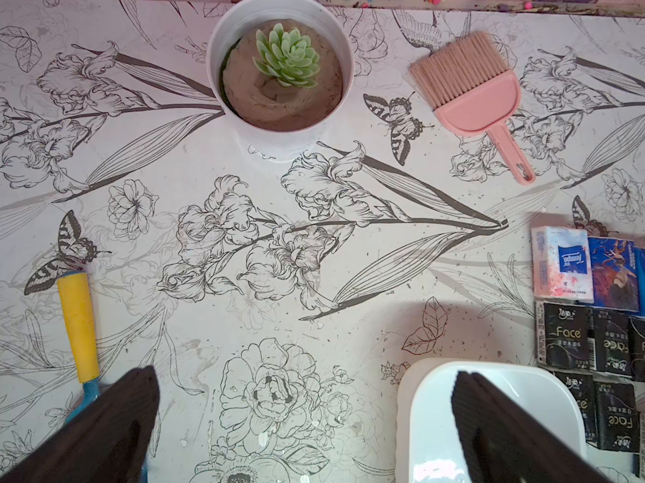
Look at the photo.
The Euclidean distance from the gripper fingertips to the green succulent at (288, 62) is 24 cm.
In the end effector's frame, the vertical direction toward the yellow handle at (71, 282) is down.
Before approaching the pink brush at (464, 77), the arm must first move 20 cm to the right and 4 cm up.
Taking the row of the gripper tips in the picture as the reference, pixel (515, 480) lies below it.
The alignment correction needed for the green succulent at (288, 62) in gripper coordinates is 2 cm to the left and 7 cm up.
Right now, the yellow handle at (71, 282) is 33 cm from the gripper tips.
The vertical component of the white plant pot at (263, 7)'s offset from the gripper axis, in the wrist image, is 11 cm up.
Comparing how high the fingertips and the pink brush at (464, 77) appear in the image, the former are lower.
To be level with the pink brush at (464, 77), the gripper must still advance 37 cm.
